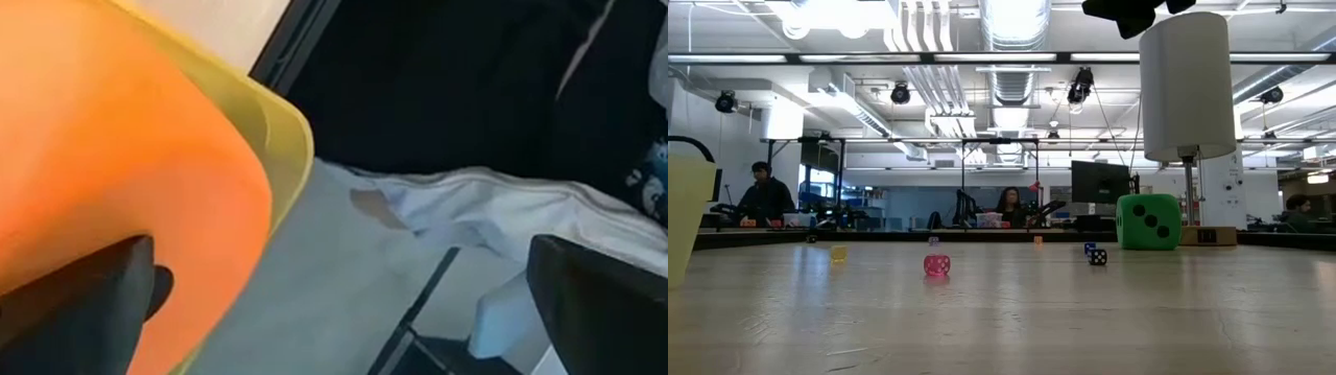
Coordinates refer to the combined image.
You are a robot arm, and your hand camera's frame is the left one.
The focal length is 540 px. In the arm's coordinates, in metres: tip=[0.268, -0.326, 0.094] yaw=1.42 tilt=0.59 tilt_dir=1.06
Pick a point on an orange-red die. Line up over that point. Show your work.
Orange-red die: at (9, 173)
Spot straight below the gripper: (278, 191)
Gap right in the picture ≈ -0.054 m
Gap up in the picture ≈ 0.029 m
Picture right, in the arm's axes = (cos(yaw), sin(yaw)) = (cos(1.42), sin(1.42)) = (0.150, 0.989)
Picture up, in the arm's axes = (-sin(yaw), cos(yaw)) = (-0.989, 0.150)
Move = gap right * picture right + gap up * picture up = -0.054 * (0.150, 0.989) + 0.029 * (-0.989, 0.150) = (-0.037, -0.049) m
New position = tip + move = (0.268, -0.326) + (-0.037, -0.049) = (0.231, -0.375) m
Distance to move = sqrt((-0.037)^2 + (-0.049)^2) = 0.061 m
Lined up before the move (within 0.02 m)? 0.061 >= 0.02, so no
